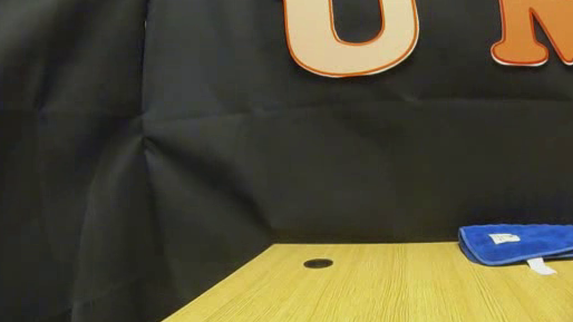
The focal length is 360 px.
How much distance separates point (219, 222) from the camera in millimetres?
806

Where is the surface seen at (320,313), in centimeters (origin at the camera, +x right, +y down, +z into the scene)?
(4.0, 21.7, 40.9)

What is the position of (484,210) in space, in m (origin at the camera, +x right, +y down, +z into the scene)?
(0.397, 0.104, 0.631)

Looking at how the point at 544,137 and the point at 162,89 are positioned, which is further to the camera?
the point at 162,89

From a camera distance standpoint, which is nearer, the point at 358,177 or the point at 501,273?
the point at 501,273

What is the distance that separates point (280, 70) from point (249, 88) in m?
0.08

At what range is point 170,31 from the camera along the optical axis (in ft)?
2.55

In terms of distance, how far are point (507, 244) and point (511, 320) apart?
280 millimetres

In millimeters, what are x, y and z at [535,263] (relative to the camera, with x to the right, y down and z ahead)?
(426, 189, 478)

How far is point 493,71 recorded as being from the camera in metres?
0.59

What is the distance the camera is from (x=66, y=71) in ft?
1.97

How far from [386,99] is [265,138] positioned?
0.26m

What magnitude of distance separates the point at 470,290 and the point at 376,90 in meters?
0.45

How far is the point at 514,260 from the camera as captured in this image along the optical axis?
0.50 metres

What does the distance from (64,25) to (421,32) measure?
718mm

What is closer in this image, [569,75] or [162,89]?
[569,75]

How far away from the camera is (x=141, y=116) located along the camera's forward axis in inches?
31.32

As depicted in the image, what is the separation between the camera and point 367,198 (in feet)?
2.31

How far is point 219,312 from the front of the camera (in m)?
0.43

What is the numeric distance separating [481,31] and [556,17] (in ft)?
0.58

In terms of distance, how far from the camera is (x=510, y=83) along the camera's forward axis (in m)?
0.58
